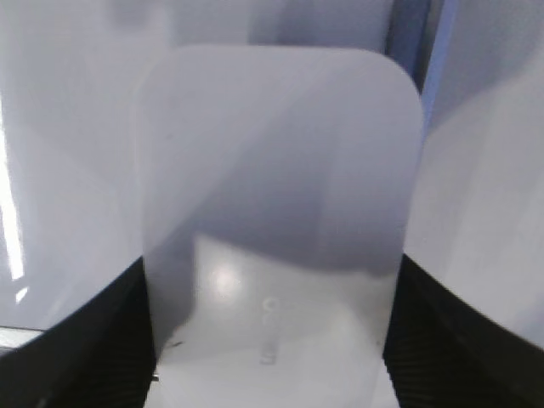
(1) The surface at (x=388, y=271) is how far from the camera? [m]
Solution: The depth is 0.103 m.
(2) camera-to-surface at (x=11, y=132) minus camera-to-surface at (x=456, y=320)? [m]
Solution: 0.068 m farther.
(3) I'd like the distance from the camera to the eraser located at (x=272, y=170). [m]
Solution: About 0.095 m.
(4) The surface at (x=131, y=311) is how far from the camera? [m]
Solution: Roughly 0.090 m.
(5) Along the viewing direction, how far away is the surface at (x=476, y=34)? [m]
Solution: About 0.136 m from the camera.
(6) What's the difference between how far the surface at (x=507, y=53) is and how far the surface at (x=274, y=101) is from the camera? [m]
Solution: Around 0.049 m deeper.
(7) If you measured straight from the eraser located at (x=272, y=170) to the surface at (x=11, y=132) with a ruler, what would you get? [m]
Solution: Straight line: 0.109 m.
